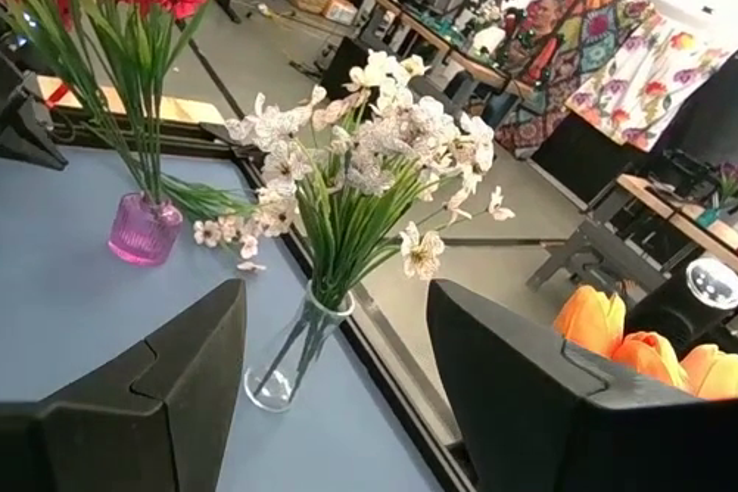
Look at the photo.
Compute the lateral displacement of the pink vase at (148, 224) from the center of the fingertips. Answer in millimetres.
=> About 180 millimetres to the left.
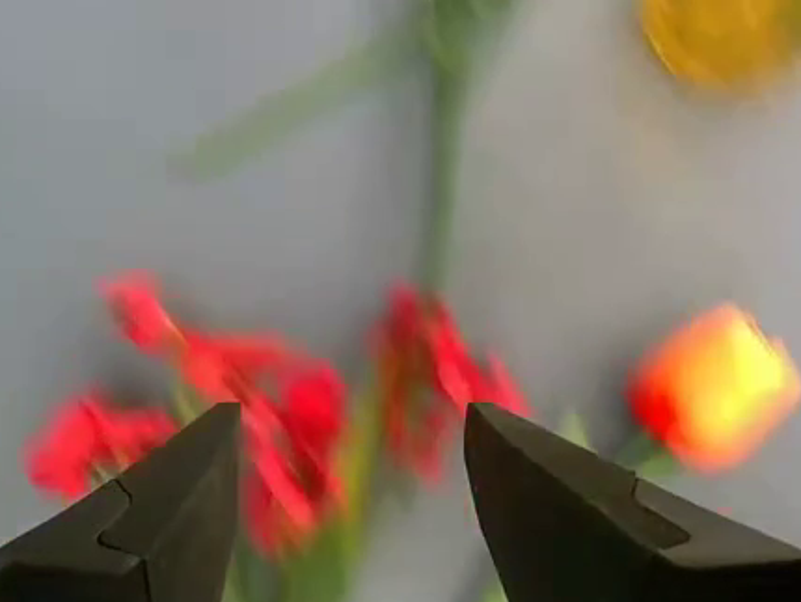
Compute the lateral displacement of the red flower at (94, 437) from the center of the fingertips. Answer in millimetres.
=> About 82 millimetres to the left.
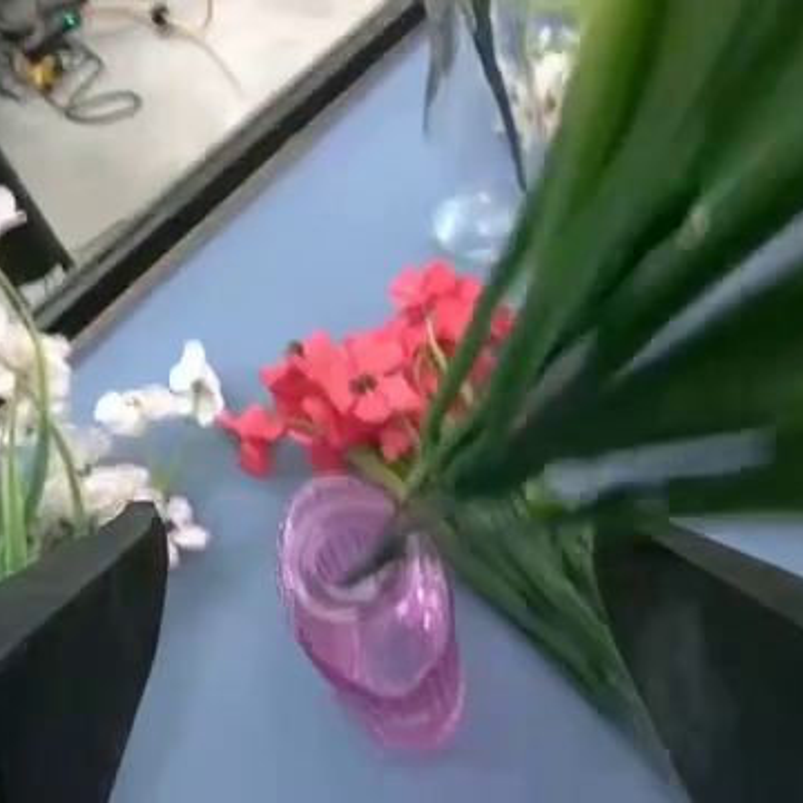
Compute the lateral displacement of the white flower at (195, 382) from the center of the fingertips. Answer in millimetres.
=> About 66 millimetres to the left.
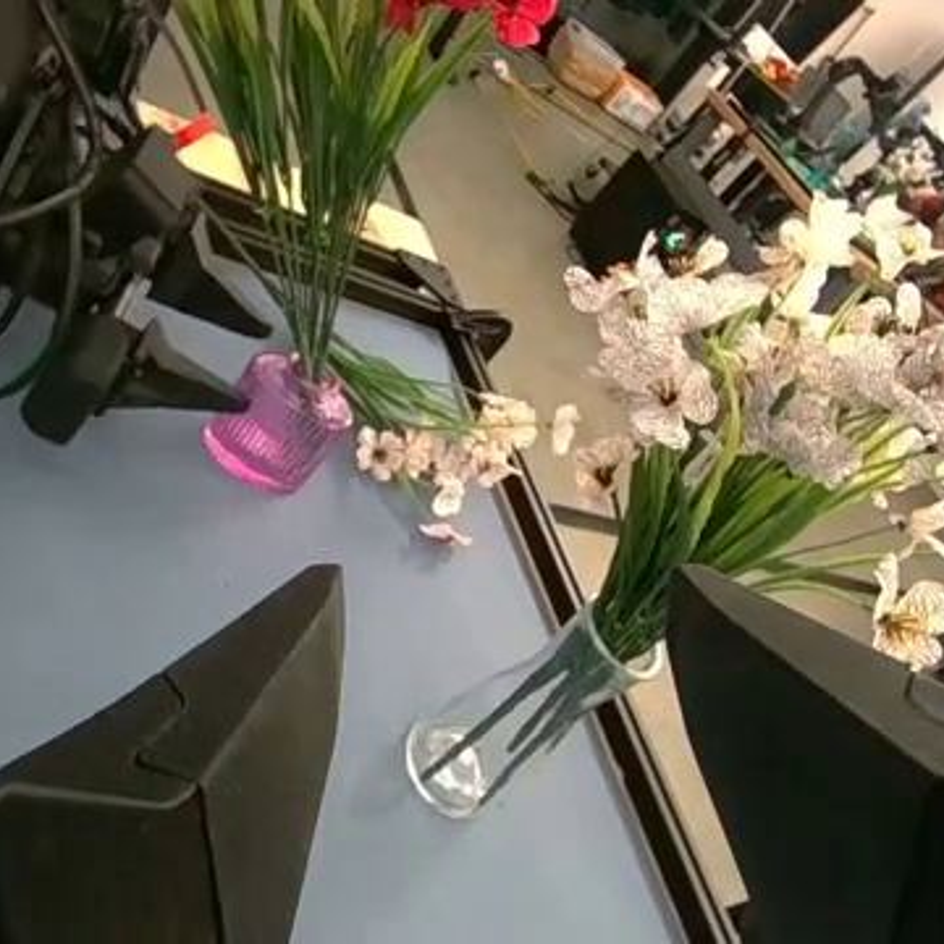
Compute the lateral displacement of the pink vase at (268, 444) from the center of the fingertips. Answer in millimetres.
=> About 116 millimetres to the left.
